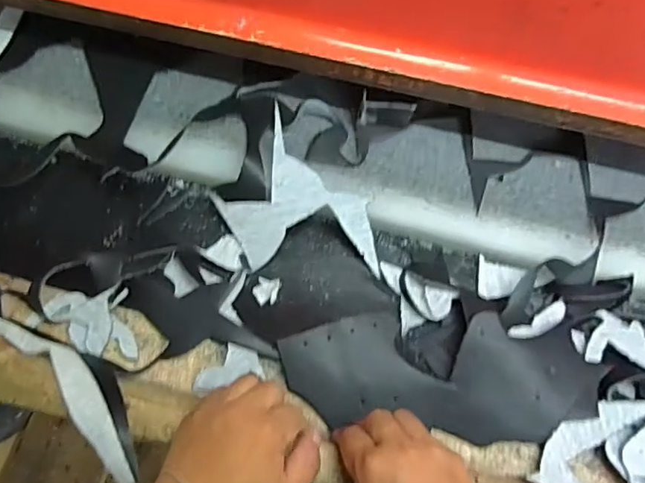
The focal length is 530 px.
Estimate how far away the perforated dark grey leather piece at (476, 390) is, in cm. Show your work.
Edge pixels: (286, 380), (604, 374)
Physical size ~ 26.6 cm
Apparent size = sqrt((604 - 286)**2 + (380 - 374)**2) = 318 px
Depth = focal length * physical size / apparent size = 530 * 26.6 / 318 = 44.3 cm
